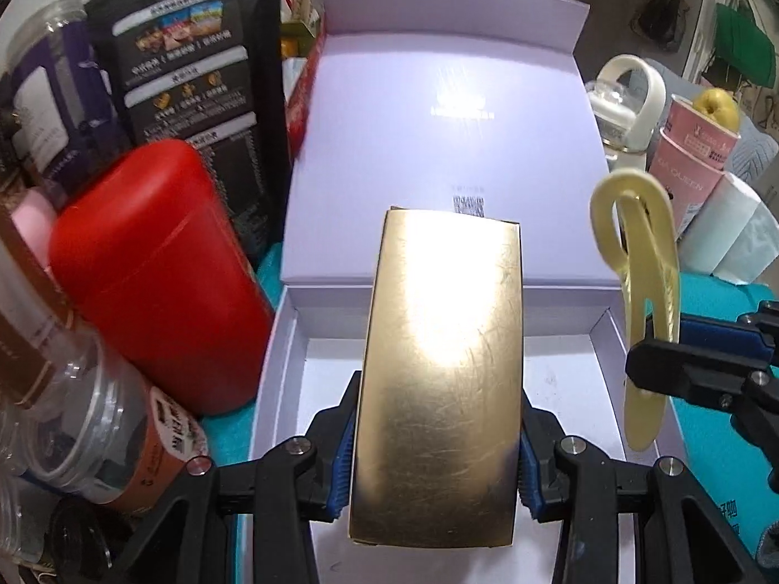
**In this photo, with respect to the red canister, does the gold box at x=437, y=426 appear left or right?**
right

**As the frame is displayed, does the red canister sit down or up from the gold box at x=437, y=426?**
up

**I'm curious, is the gold box at x=437, y=426 wider than 2 cm? (Y/N)**
Y

